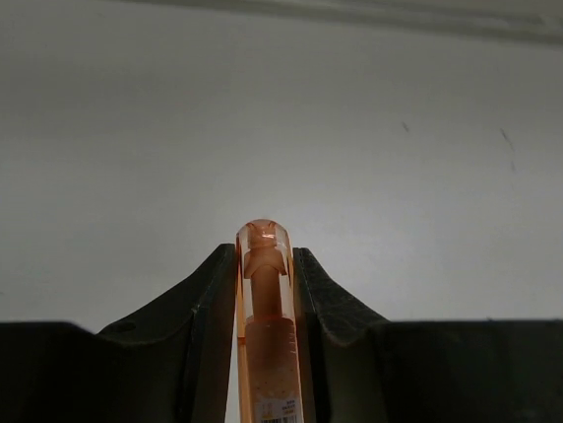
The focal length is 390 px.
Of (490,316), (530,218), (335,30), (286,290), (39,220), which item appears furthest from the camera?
(335,30)

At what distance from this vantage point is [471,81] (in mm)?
404

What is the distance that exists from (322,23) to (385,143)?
14.6 centimetres

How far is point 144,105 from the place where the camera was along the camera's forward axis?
13.31 inches

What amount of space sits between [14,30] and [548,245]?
0.527 meters

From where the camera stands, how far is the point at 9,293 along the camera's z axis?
27.7 centimetres

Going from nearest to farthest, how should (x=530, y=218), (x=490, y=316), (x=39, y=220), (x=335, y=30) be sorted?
(x=39, y=220)
(x=490, y=316)
(x=530, y=218)
(x=335, y=30)

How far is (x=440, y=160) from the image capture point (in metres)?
0.367

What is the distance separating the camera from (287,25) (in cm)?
39.0

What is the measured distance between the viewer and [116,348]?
42 mm

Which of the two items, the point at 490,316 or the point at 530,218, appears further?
the point at 530,218

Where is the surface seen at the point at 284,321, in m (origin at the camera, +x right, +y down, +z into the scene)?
(0.001, 0.037, 0.129)

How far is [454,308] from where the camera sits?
0.325m

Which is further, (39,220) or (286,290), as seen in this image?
(39,220)

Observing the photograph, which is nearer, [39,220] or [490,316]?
[39,220]

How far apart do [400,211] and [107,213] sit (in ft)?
0.811

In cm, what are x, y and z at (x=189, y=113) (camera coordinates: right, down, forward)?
(-8.2, -8.7, 34.2)

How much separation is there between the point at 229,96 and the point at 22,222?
0.200 m

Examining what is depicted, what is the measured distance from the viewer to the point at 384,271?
32.5 centimetres

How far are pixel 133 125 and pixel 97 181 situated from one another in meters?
0.058

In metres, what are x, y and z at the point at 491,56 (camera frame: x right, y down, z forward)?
(0.230, -0.169, 0.419)

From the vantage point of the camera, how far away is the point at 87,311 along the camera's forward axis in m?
0.281

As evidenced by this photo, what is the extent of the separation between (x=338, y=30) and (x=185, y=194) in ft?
0.773
